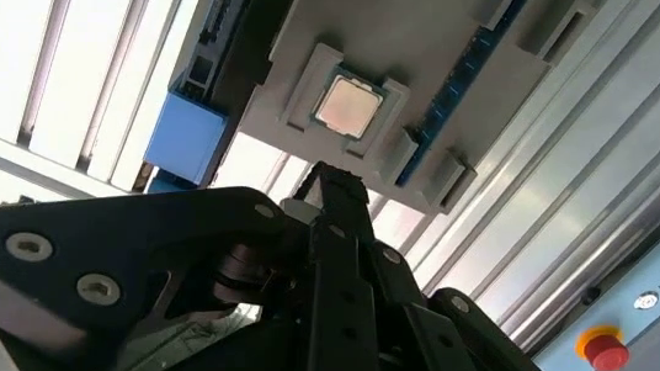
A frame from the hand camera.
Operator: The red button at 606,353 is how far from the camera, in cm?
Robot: approximately 37.3 centimetres
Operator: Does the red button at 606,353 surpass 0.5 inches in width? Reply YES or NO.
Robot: YES
